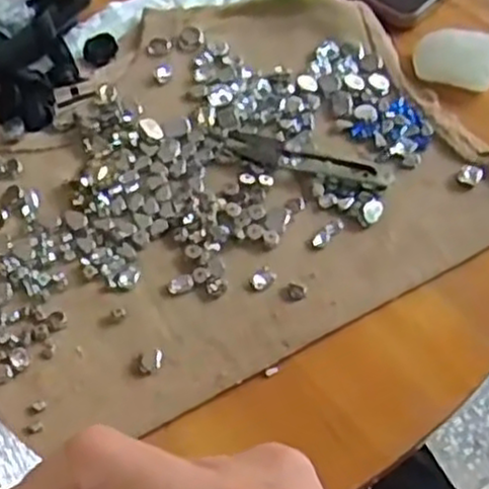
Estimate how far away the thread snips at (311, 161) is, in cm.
46.7
